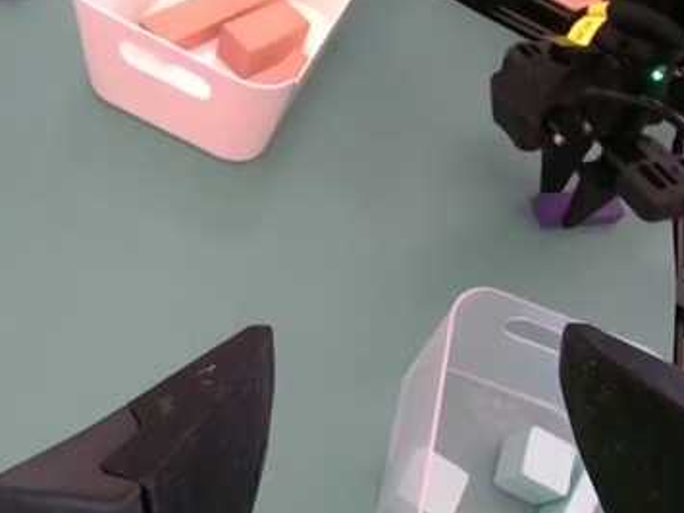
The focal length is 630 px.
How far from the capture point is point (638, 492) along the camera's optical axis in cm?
8.1

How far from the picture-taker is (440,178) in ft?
1.506

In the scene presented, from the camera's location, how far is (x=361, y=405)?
14.02 inches

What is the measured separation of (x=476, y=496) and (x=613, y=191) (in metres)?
0.201

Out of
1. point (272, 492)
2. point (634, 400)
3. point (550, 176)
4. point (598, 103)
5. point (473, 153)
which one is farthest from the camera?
point (473, 153)

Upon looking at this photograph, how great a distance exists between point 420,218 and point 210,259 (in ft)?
0.490

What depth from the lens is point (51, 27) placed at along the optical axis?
420mm

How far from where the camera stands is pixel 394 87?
48.9cm

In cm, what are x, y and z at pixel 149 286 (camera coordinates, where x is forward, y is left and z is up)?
(35.5, 10.8, -1.7)

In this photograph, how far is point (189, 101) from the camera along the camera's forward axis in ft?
1.217

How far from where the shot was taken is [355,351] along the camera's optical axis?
1.222 feet

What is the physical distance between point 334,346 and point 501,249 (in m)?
0.151

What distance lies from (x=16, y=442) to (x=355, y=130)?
291 mm

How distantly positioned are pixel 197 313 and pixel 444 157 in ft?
0.732

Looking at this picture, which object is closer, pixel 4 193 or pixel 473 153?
pixel 4 193

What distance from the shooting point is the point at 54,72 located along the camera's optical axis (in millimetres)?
405

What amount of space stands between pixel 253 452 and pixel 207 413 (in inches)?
0.82

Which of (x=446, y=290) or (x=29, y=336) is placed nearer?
(x=29, y=336)

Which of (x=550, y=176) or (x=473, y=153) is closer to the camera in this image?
(x=550, y=176)

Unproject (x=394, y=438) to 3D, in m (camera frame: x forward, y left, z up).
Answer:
(0.348, -0.029, -0.101)

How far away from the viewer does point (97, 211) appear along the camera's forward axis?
36.7 cm

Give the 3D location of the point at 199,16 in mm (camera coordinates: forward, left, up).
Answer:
(437, 99, 168)

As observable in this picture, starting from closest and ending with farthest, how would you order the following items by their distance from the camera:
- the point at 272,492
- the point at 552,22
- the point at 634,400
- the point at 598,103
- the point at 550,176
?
the point at 634,400 < the point at 272,492 < the point at 598,103 < the point at 550,176 < the point at 552,22
